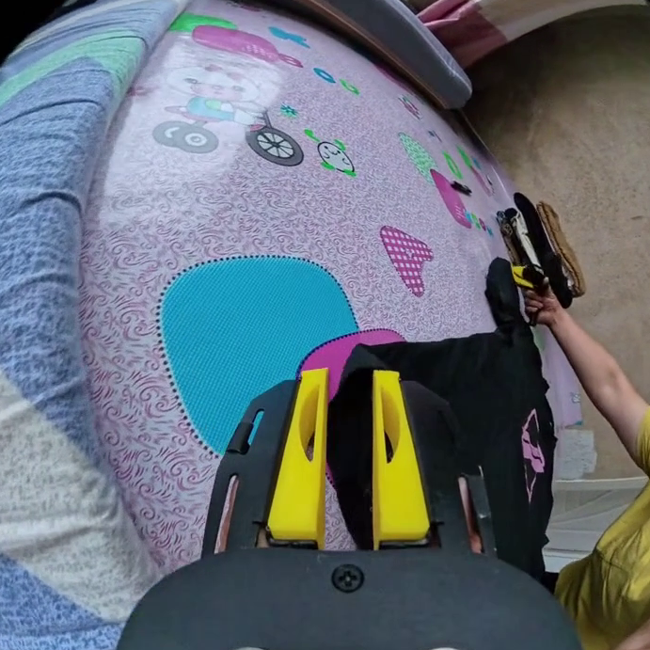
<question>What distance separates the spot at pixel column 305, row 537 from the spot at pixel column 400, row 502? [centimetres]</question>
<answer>2.7 cm</answer>
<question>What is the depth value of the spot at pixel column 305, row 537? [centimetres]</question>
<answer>5.3 cm</answer>
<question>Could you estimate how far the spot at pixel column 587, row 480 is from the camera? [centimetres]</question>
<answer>80.9 cm</answer>
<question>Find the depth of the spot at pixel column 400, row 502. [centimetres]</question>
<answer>5.8 cm</answer>
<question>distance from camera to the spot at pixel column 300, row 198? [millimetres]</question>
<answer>266 mm</answer>
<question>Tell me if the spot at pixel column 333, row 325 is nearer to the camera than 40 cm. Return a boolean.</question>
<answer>True</answer>
